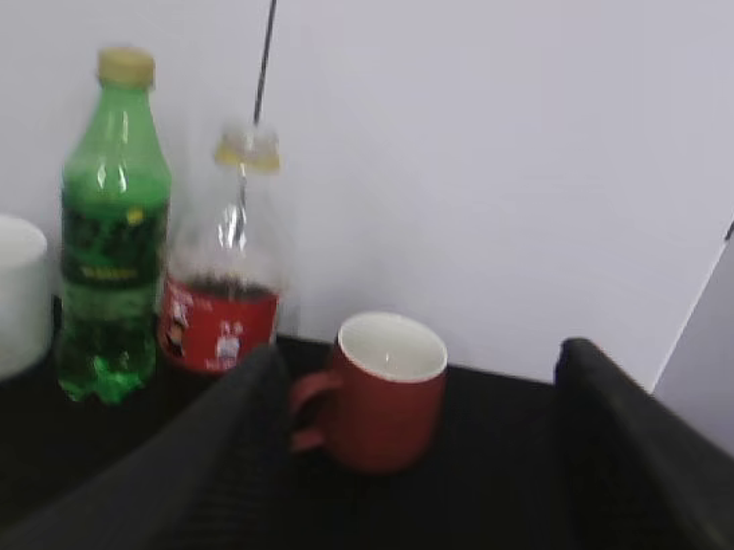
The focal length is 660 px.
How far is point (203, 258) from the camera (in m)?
0.366
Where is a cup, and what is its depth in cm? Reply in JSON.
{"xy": [24, 282], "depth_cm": 42.9}
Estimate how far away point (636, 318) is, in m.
0.608
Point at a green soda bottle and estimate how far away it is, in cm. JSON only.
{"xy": [114, 175], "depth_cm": 39.6}
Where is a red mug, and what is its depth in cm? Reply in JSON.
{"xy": [383, 380], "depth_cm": 40.5}
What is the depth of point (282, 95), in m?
0.499
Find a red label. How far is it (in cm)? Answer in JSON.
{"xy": [207, 333], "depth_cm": 36.7}
